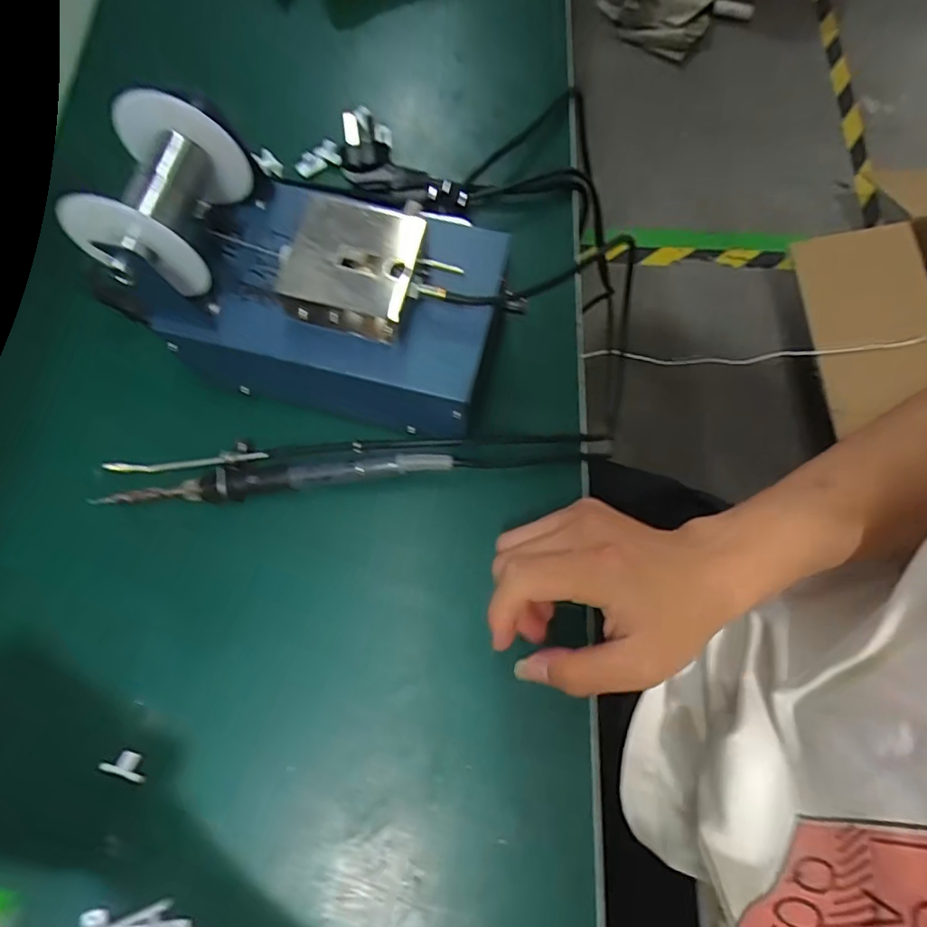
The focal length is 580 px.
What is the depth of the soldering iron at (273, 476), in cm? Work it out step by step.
Edge pixels: (91, 503), (448, 453)
Real span across the line of sight ≈ 21.5 cm
Span in pixels = √((448 - 91)² + (503 - 453)²) = 360 px
Distance from the camera = focal length · real span / span in pixels = 580 · 21.5 / 360 = 34.6 cm
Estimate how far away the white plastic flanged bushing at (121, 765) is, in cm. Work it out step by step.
Edge pixels: (98, 764), (145, 780)
Real span across the line of sight ≈ 2.6 cm
Span in pixels = √((145 - 98)² + (780 - 764)²) = 50 px
Distance from the camera = focal length · real span / span in pixels = 580 · 2.6 / 50 = 30.2 cm
